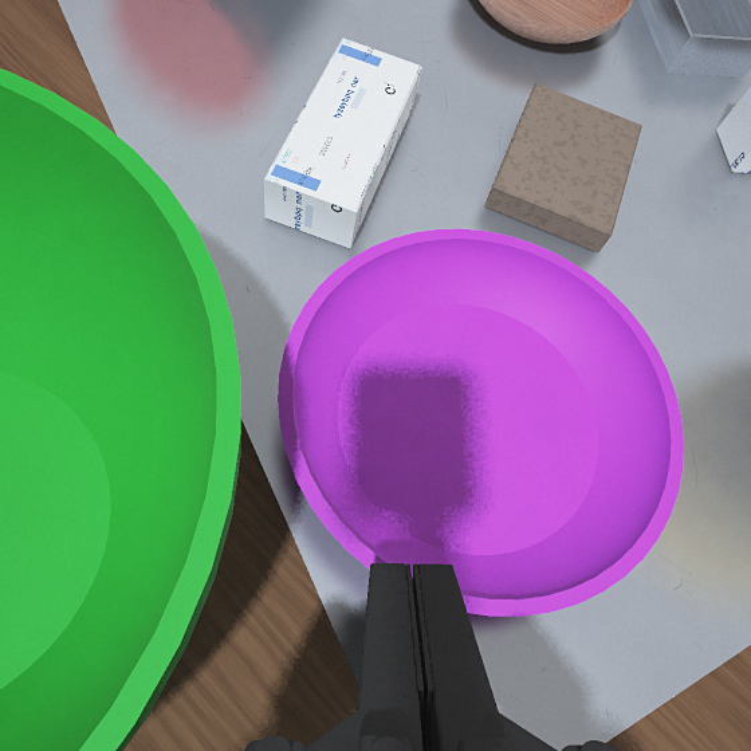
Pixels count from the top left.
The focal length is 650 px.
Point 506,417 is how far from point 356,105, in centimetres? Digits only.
11
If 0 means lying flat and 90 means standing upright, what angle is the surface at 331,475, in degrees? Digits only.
44
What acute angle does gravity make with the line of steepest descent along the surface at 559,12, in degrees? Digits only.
90
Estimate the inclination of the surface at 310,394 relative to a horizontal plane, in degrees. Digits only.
48
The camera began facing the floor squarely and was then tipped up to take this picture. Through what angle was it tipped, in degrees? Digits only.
27
